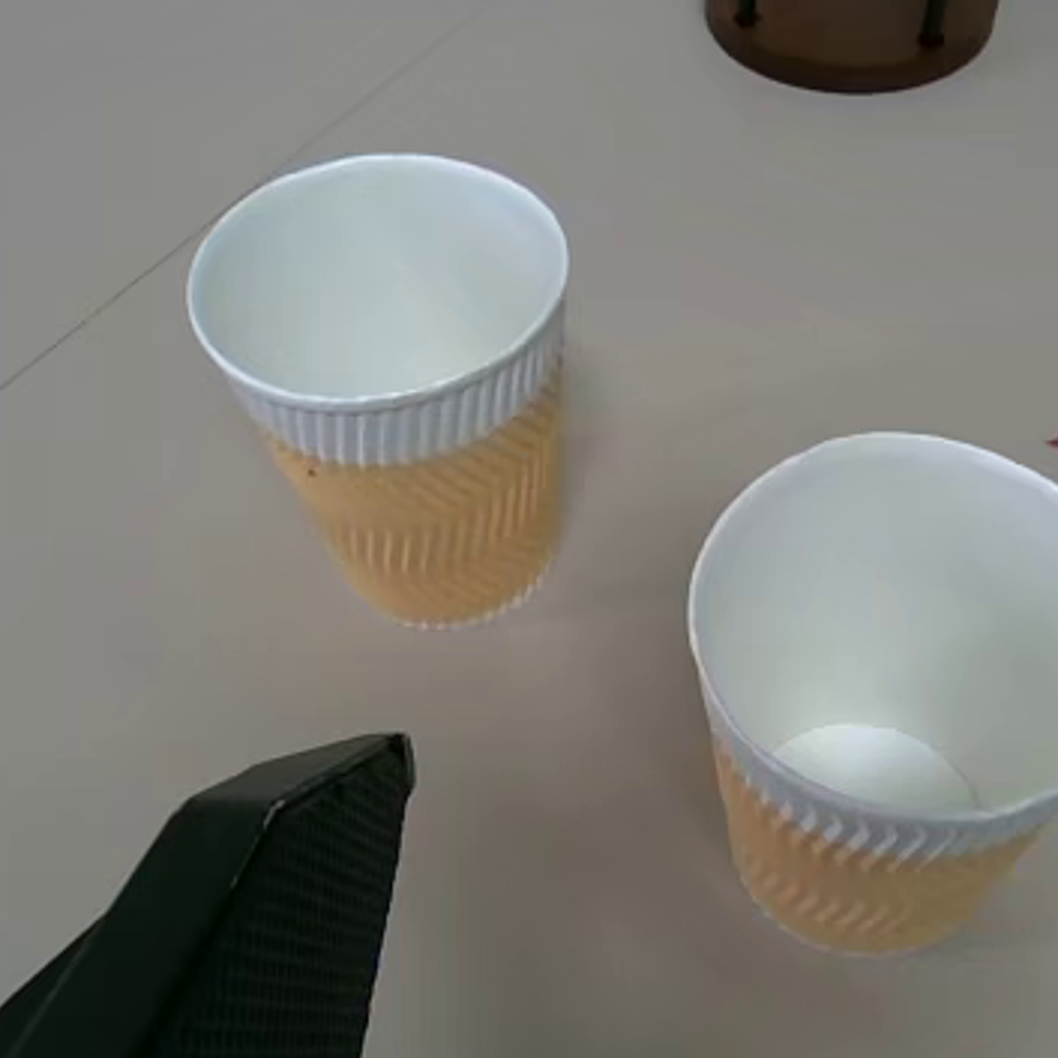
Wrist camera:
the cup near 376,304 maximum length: 9.7 cm.
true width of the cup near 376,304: 6.2 cm.
